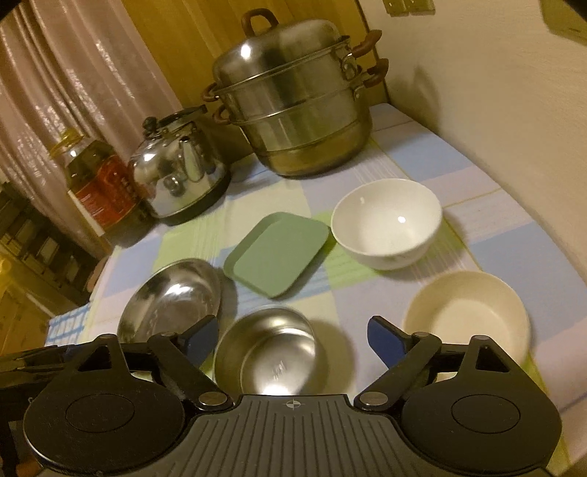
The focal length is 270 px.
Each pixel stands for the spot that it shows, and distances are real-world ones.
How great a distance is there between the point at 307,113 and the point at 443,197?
0.834ft

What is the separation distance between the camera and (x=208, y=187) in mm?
587

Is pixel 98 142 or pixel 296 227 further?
pixel 98 142

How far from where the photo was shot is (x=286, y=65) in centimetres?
35.8

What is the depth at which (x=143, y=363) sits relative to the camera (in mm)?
77

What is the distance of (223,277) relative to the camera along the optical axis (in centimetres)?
42.9

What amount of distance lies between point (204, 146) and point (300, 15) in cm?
40.0

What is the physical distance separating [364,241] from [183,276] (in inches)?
11.61

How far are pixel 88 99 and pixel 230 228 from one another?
1.532 m

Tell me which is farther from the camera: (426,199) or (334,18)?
(334,18)

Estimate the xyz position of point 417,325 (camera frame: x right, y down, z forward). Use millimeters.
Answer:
(118, 67, 229)

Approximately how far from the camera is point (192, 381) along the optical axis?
0.211 ft

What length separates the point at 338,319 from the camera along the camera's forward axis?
0.994ft

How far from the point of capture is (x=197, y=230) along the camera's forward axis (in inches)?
22.32

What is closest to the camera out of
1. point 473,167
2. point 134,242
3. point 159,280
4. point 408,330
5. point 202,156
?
point 408,330

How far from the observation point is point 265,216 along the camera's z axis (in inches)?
19.47

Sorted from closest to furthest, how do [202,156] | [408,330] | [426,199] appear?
[408,330] → [426,199] → [202,156]

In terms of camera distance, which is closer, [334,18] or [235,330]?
[235,330]

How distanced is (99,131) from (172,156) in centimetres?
131.8

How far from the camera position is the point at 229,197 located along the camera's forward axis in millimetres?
598

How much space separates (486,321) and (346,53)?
17.24 inches

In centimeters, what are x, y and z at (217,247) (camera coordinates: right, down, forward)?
(-13.2, -1.0, 49.1)

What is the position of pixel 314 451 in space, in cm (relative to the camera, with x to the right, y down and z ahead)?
(0.5, 3.7, 4.2)
